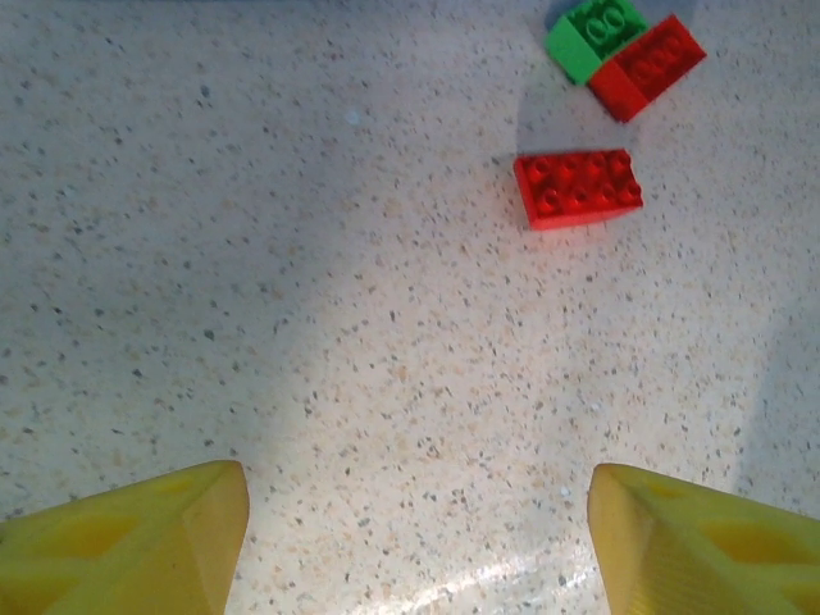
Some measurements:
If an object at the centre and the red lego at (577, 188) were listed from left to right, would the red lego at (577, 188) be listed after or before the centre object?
after
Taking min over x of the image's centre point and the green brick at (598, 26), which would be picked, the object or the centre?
the centre
